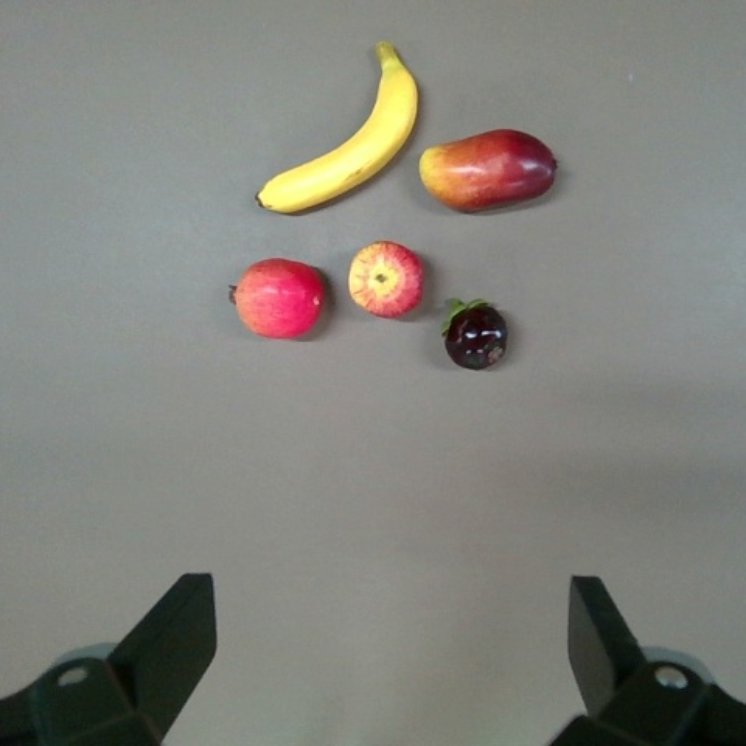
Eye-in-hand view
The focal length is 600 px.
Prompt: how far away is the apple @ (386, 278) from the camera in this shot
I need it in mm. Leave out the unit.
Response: 534

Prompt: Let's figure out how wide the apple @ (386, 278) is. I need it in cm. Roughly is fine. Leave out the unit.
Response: 7

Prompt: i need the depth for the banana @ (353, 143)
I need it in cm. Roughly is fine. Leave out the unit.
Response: 55

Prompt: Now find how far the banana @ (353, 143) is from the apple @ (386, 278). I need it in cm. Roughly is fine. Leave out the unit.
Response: 13

